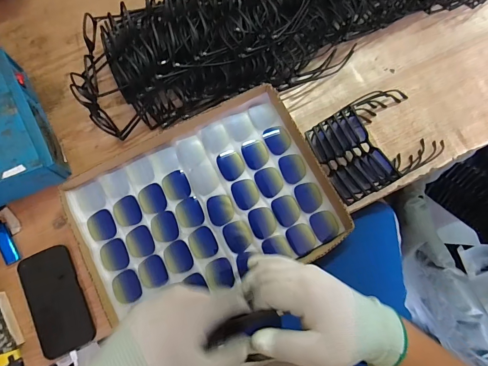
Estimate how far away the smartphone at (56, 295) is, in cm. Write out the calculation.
Edges: (39, 252), (72, 350)
Actual span parallel to the image plane ≈ 17.0 cm
Span in the image = sqrt((72 - 39)^2 + (350 - 252)^2) = 103 px
Focal length ≈ 320 px
Depth = focal length * actual span / span in the image = 320 * 17.0 / 103 = 52.8 cm
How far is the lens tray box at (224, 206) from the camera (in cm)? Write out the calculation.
Edges: (85, 266), (316, 159)
Actual span parallel to the image plane ≈ 42.8 cm
Span in the image = sqrt((316 - 85)^2 + (266 - 159)^2) = 255 px
Depth = focal length * actual span / span in the image = 320 * 42.8 / 255 = 53.7 cm
